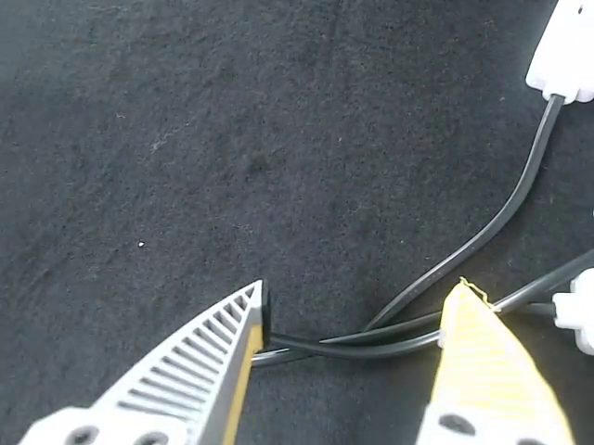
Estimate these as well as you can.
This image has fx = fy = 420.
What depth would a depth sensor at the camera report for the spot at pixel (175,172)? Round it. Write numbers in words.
twenty-one centimetres
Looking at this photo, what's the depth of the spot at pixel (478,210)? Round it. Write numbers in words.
seventeen centimetres
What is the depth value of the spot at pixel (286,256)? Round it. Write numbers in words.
eighteen centimetres
